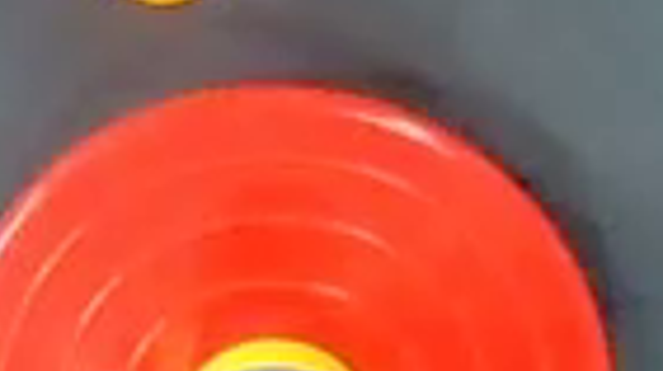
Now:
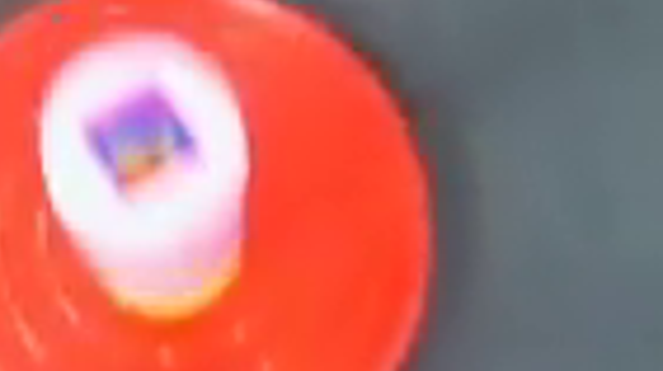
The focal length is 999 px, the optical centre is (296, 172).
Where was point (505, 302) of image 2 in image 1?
out of view
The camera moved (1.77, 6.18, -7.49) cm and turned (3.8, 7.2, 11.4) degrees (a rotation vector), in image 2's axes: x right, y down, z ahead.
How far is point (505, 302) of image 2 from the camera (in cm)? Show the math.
Match in image 1: out of view, so can't triangulate
Depth ~ 33.0 cm
